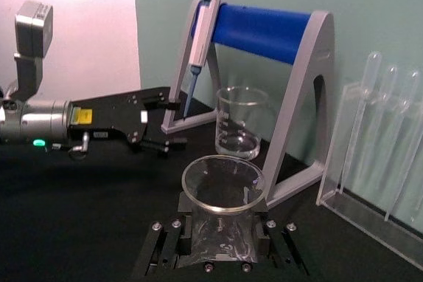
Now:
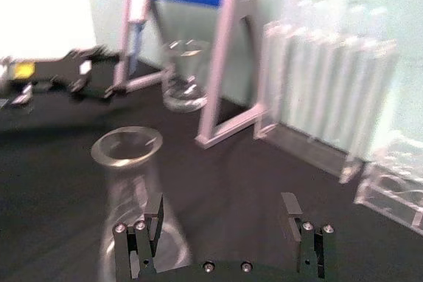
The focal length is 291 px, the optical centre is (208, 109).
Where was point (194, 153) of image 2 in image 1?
hidden
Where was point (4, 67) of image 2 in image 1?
[66, 113]
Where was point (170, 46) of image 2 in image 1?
[225, 92]
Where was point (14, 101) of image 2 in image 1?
[73, 148]
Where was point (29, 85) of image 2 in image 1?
[89, 133]
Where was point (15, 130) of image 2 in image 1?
[64, 168]
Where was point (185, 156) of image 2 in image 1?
hidden
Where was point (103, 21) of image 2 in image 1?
[151, 53]
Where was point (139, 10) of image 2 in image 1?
[199, 55]
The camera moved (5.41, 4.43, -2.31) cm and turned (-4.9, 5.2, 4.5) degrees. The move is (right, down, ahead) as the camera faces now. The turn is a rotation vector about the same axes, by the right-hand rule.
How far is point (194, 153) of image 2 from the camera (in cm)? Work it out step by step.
Match in image 1: hidden, so can't triangulate
Depth ≈ 44.4 cm
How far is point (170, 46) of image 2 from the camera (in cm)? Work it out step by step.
Match in image 1: (225, 92)
Lens distortion: small
With the camera's turn undone = (225, 92) rotated by (4.9, -5.2, -4.5) degrees = (196, 67)
Disparity in x = 196 − 170 = 26 px
Pixels from centre = 196 − 208 = -12 px
Depth = (focal length × move right − pixels from centre × move ahead) ÷ disparity = (291 × 5.41 − (-12) × (-2.31)) ÷ 26 = (1574.31 − 27.72) ÷ 26 = 1546.59 ÷ 26 = 59.5 cm
